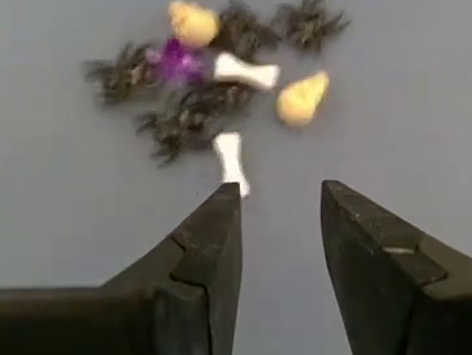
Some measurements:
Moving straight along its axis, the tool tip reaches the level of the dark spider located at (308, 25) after 91 mm.
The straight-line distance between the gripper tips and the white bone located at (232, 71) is 75 mm.
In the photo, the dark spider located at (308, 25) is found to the right of the gripper.
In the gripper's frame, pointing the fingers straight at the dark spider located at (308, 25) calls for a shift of 18 mm to the right and 36 mm up.
